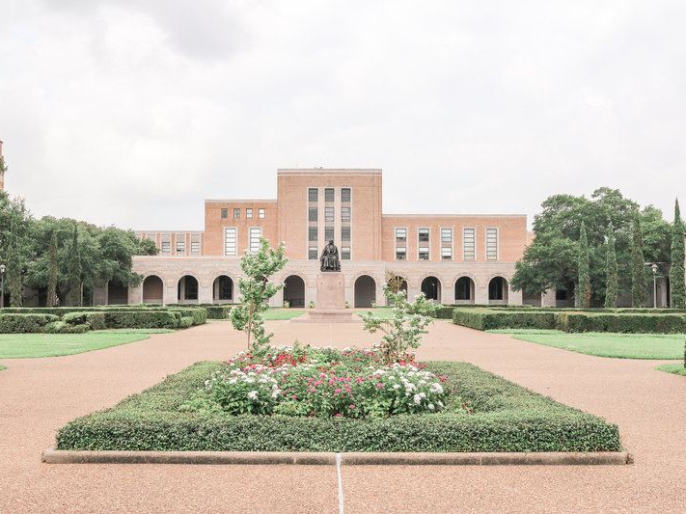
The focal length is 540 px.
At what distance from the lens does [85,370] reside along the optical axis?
11.1 m

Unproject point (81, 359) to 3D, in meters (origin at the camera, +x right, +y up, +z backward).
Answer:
(-6.31, -2.47, -12.91)

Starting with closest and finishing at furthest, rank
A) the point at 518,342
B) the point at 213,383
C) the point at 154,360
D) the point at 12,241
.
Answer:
1. the point at 213,383
2. the point at 154,360
3. the point at 518,342
4. the point at 12,241

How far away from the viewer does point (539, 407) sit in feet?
20.7

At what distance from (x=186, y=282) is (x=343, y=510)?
57.7m

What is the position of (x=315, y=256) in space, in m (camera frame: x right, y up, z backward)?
(-3.13, 0.10, -60.03)

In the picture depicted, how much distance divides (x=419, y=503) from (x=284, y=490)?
112 cm

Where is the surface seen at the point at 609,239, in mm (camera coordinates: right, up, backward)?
(21271, 1385, -43323)

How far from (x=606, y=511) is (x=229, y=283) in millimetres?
57953

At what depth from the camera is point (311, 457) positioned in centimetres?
518

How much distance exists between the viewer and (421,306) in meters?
9.53

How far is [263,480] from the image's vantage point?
4.74 meters

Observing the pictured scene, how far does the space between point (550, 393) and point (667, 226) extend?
49.6m

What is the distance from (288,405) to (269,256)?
12.4 feet

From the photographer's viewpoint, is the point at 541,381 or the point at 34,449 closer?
the point at 34,449

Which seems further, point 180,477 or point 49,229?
point 49,229

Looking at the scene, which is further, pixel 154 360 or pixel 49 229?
pixel 49 229

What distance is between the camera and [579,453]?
5.25 metres

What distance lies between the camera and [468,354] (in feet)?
46.6

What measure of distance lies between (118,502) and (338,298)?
25410 mm

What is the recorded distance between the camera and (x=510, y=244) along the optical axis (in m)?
62.2

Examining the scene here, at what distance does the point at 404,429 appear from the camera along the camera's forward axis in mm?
5474

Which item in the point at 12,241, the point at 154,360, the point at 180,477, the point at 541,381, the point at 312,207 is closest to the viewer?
the point at 180,477
